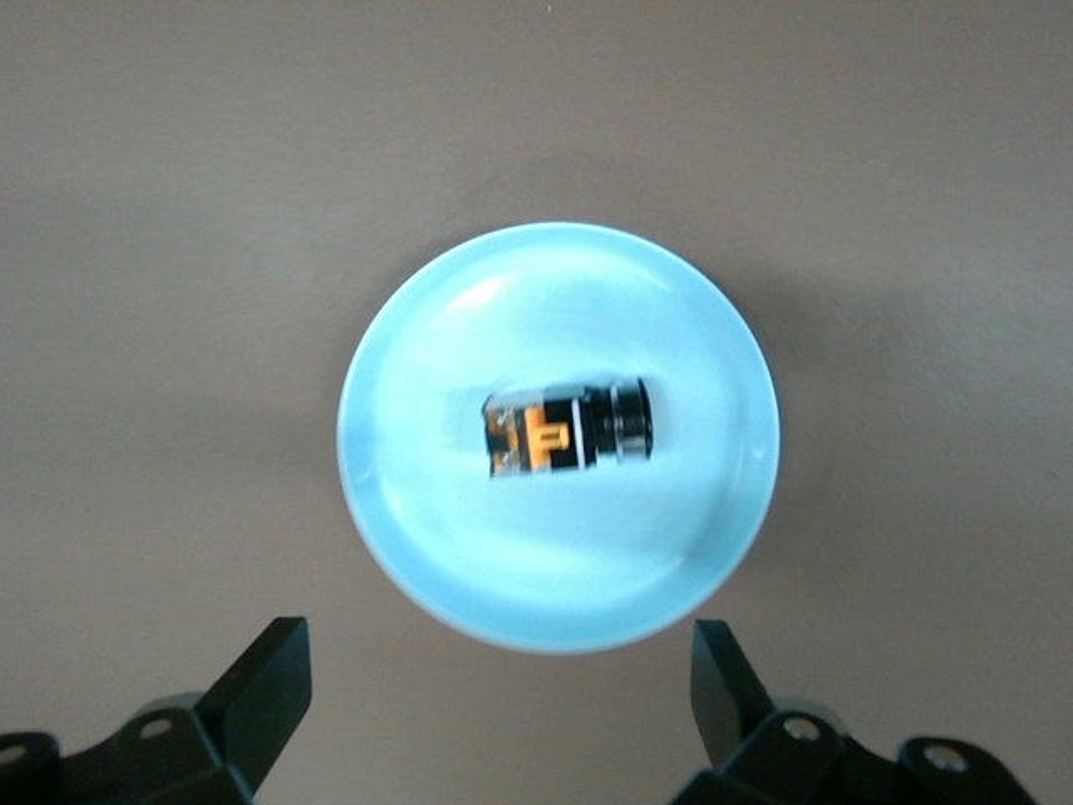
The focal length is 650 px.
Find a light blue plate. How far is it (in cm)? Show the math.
Pixel: (567, 560)
Edges: (337, 437), (778, 437)
Size in the image = 778 - 337 = 441 px
Physical size ≈ 18.7 cm
Distance from the camera = focal length · physical size / size in the image = 650 · 18.7 / 441 = 27.6 cm
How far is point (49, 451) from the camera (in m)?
0.304
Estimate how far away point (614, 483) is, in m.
0.291
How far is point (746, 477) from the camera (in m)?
0.281
